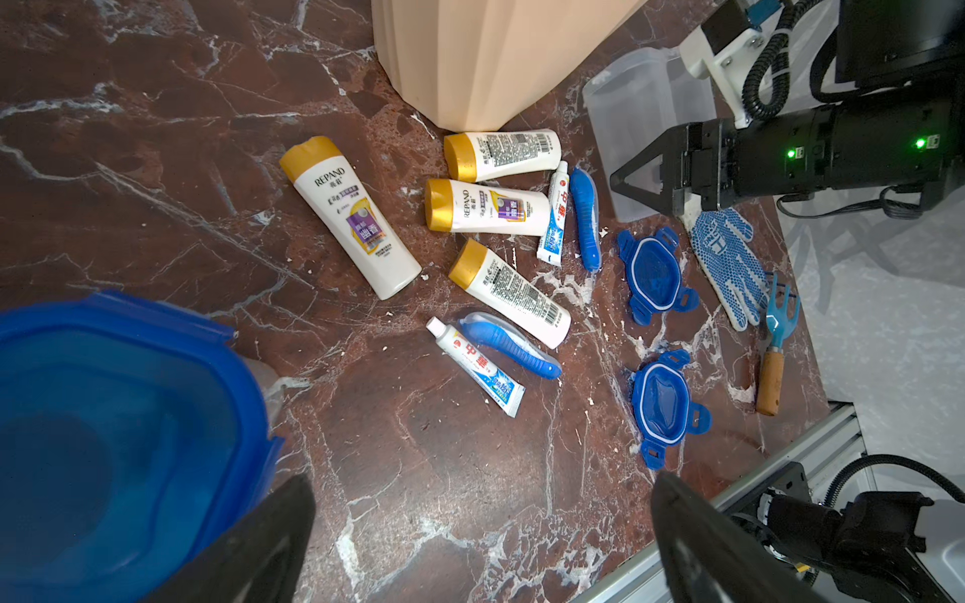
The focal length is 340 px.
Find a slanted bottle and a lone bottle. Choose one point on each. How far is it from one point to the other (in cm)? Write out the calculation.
Slanted bottle: at (513, 295), depth: about 29.4 cm
Lone bottle: at (349, 216), depth: about 24.4 cm
Difference across the image: about 13.5 cm
Depth difference = 29.4 - 24.4 = 5.0 cm
Distance = sqrt(difference across the image^2 + depth difference^2) = sqrt(13.5^2 + 5.0^2) = 14.4 cm
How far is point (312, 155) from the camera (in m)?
0.242
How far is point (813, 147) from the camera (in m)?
0.240
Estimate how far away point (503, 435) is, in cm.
29.9
